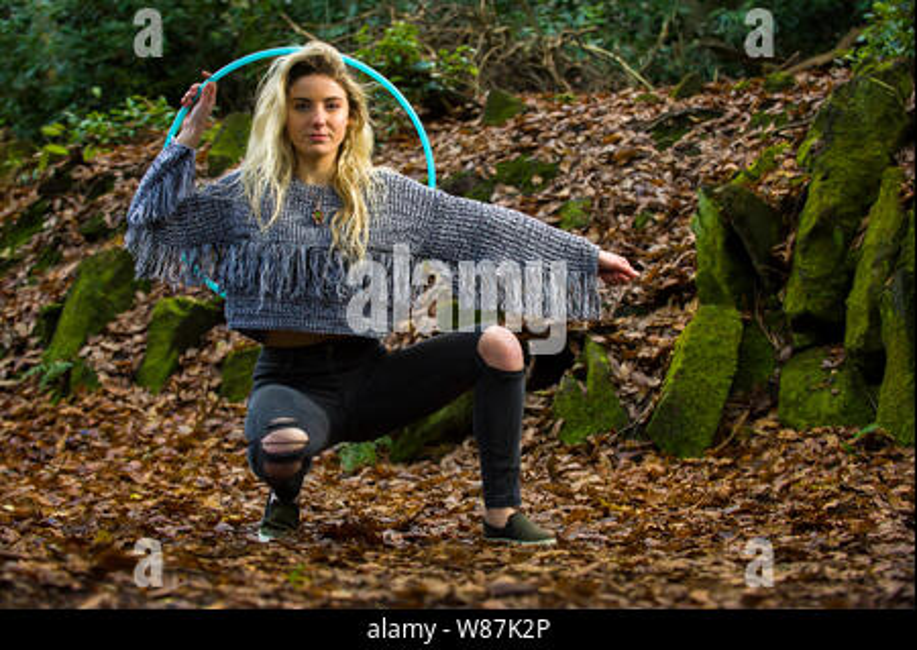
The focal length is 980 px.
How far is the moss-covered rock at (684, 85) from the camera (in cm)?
831.2
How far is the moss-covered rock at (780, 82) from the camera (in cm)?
769.5
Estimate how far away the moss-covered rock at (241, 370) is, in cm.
673.0
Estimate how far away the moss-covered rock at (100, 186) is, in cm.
936.7
